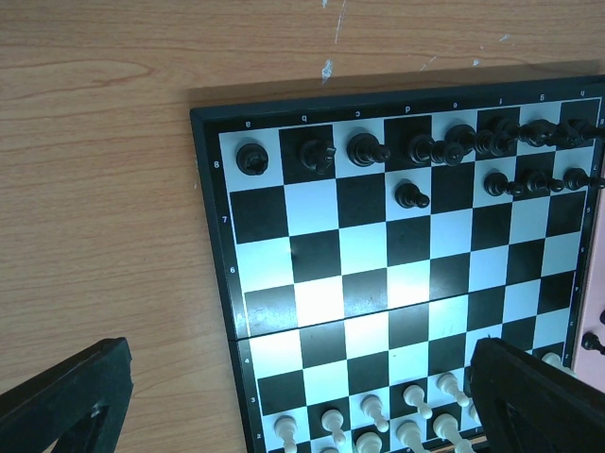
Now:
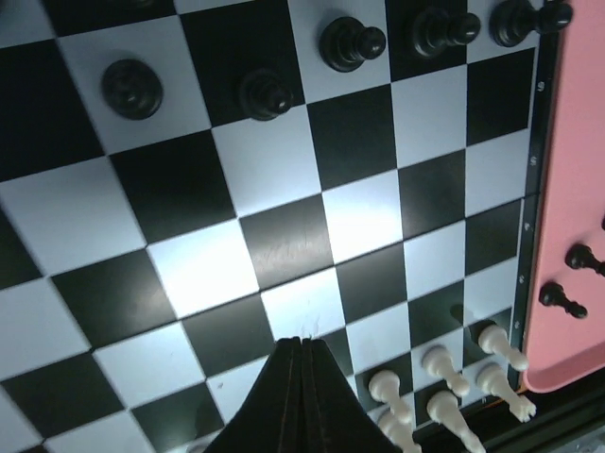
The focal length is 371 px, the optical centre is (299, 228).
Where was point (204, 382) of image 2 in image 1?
[387, 351]
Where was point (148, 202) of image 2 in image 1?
[394, 246]
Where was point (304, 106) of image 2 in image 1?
[471, 209]
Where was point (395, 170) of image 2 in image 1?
[507, 245]
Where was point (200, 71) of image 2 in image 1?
[433, 190]
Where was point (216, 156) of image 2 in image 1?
[429, 228]
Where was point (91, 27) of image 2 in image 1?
[398, 169]
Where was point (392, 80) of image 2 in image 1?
[513, 201]
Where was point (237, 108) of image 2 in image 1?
[443, 207]
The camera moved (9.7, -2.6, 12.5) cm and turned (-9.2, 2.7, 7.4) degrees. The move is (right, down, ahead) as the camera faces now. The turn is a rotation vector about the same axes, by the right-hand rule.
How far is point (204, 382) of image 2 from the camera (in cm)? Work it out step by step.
Same point in image 1: (387, 351)
Lens distortion: small
Corrected for the turn = (387, 351) rotated by (9.2, -2.7, -7.4) degrees = (377, 276)
Disparity in x = 377 - 204 = 173 px
Pixels from centre = 377 - 299 = 78 px
Depth = (focal length × move right - pixels from centre × move ahead) / disparity = (371 × 9.7 - 78 × 12.5) / 173 = (3598.7 - 975) / 173 = 2623.7 / 173 = 15.2 cm
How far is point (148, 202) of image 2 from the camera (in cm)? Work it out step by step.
Same point in image 1: (394, 246)
Lens distortion: small
Corrected for the turn = (394, 246) rotated by (9.2, -2.7, -7.4) degrees = (374, 175)
Disparity in x = 374 - 148 = 226 px
Pixels from centre = 374 - 299 = 75 px
Depth = (focal length × move right - pixels from centre × move ahead) / disparity = (371 × 9.7 - 75 × 12.5) / 226 = (3598.7 - 937.5) / 226 = 2661.2 / 226 = 11.8 cm
